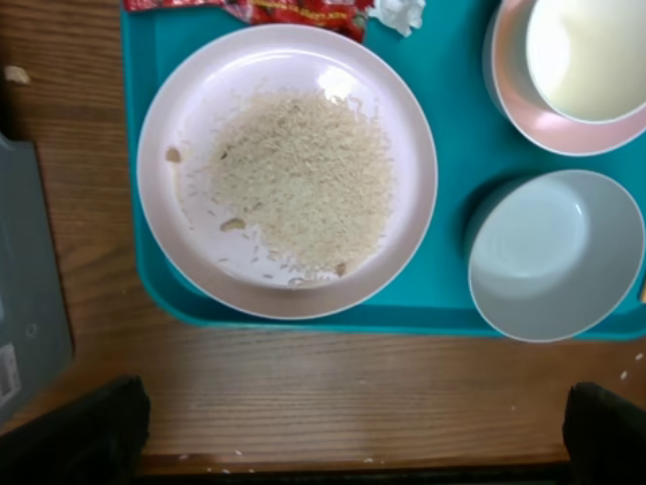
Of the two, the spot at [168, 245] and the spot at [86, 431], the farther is the spot at [168, 245].
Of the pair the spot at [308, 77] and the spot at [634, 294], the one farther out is the spot at [634, 294].
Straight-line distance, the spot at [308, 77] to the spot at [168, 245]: 14 centimetres.
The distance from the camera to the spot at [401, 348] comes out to 35 centimetres.
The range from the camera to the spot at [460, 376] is 36 centimetres.
